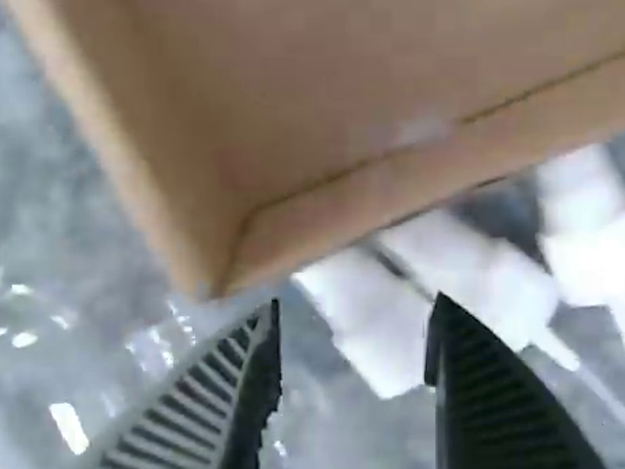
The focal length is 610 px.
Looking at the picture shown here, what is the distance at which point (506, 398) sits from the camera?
0.10 metres

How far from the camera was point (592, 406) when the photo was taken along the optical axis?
0.15m

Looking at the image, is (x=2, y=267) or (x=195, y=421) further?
(x=2, y=267)

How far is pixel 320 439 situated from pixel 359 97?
3.36 inches

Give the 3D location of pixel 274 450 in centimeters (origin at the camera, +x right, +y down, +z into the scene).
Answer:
(-1.0, 5.6, 15.8)

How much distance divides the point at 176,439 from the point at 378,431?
0.07 metres

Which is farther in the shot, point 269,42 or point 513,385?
point 269,42

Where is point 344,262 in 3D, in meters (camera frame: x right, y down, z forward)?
(0.007, 0.006, 0.140)

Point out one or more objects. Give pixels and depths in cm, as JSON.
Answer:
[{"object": "cardboard box", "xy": [320, 34], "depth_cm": 13.7}]

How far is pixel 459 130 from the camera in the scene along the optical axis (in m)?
0.14

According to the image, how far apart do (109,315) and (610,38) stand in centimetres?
13.1

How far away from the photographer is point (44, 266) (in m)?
0.15

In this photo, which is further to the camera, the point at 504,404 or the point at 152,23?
the point at 152,23

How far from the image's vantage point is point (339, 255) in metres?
0.14

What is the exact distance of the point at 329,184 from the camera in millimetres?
143

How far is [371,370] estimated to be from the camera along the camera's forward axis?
14.4cm

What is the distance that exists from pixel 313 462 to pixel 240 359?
5.7cm

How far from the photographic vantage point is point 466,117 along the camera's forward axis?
14.0 centimetres
